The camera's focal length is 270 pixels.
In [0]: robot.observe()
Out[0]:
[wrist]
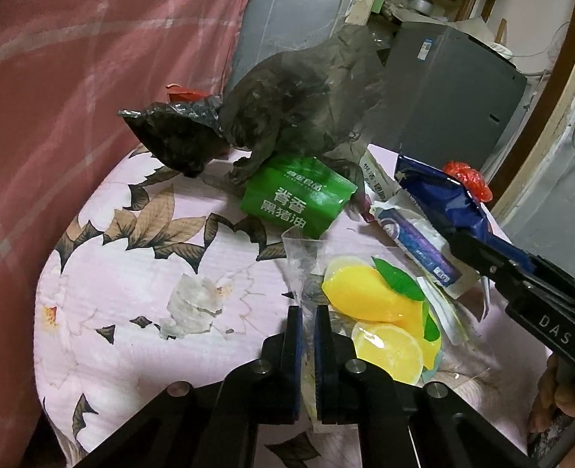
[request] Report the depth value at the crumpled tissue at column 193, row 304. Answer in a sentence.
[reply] From the lens, the crumpled tissue at column 193, row 304 is about 12.1 centimetres away.
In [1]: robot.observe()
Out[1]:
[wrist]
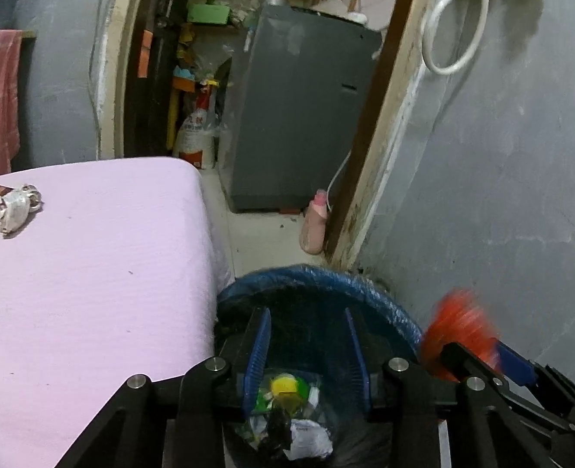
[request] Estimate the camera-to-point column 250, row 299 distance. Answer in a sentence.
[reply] Along the camera's viewing axis, point column 250, row 299 is 29.5 centimetres out.
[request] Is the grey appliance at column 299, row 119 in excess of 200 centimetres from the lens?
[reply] No.
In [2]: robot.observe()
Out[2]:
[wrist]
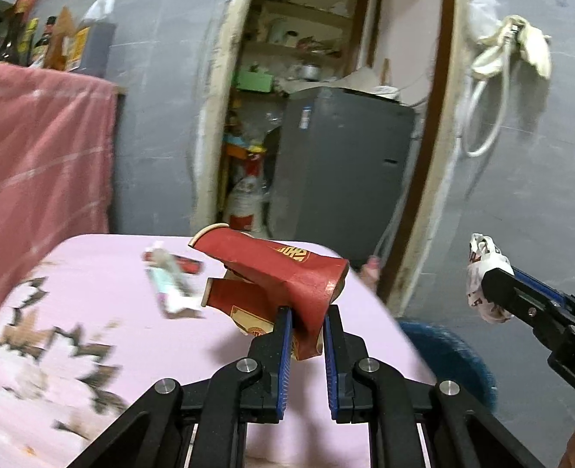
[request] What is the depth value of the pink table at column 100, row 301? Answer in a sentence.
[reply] The range from the camera to the pink table at column 100, row 301 is 21.7 centimetres.
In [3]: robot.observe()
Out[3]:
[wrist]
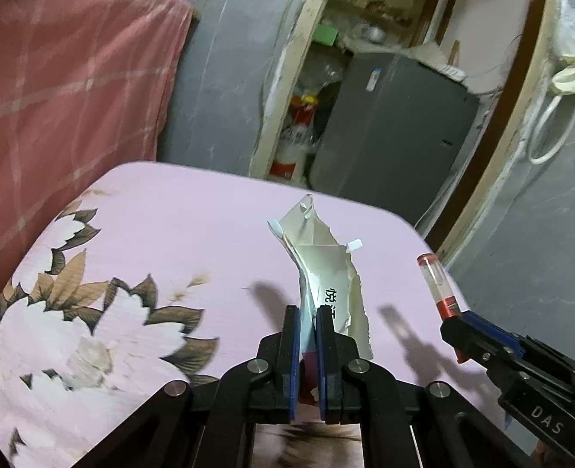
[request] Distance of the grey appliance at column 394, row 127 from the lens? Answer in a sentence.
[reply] The distance between the lens and the grey appliance at column 394, row 127 is 91.1 centimetres.
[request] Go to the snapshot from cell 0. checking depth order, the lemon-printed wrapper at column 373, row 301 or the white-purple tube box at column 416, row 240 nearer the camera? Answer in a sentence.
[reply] Of the lemon-printed wrapper at column 373, row 301 and the white-purple tube box at column 416, row 240, the one in front from the camera's view is the lemon-printed wrapper.
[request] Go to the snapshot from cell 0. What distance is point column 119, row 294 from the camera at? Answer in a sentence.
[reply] Point column 119, row 294 sits 11.2 centimetres from the camera.
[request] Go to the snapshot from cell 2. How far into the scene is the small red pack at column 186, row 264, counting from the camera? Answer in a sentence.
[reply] In camera coordinates, the small red pack at column 186, row 264 has a depth of 30.1 centimetres.
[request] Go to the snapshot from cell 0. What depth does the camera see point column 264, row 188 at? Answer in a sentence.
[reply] The z-distance from the camera to point column 264, row 188 is 14.8 centimetres.
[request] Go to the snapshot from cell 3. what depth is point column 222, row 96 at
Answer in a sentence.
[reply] Looking through the camera, point column 222, row 96 is about 52.0 centimetres away.
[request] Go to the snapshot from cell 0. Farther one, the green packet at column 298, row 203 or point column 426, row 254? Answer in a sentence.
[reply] As for the green packet at column 298, row 203 and point column 426, row 254, the farther away is point column 426, row 254.
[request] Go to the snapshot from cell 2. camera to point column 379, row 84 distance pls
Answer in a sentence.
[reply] The camera is separated from point column 379, row 84 by 129.9 centimetres.
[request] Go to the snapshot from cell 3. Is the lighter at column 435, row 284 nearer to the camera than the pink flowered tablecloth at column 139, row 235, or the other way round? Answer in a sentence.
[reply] Looking at the pink flowered tablecloth at column 139, row 235 and the lighter at column 435, row 284, what sits nearer the lens is the lighter.
